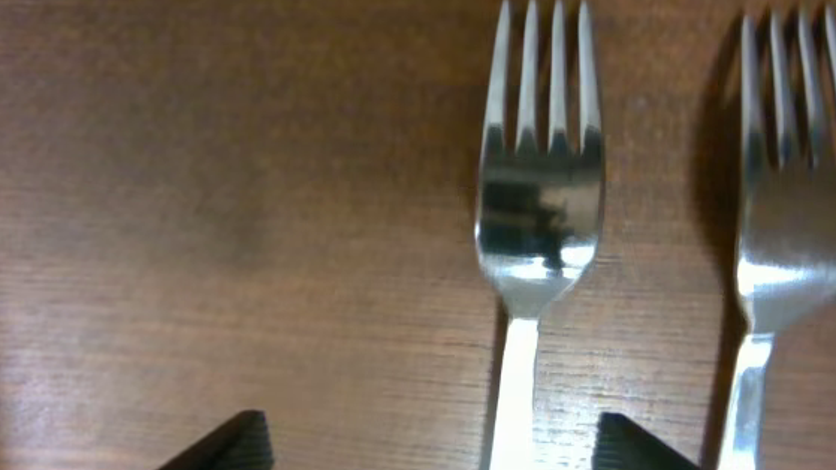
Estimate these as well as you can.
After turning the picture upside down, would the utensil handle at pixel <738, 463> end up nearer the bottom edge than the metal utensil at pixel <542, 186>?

No

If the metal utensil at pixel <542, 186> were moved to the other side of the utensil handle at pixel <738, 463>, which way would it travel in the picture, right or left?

Right

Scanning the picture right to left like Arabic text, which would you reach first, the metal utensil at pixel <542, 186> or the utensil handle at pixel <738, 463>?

The utensil handle

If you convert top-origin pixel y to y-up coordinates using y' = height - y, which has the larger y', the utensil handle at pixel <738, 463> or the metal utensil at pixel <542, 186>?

The metal utensil

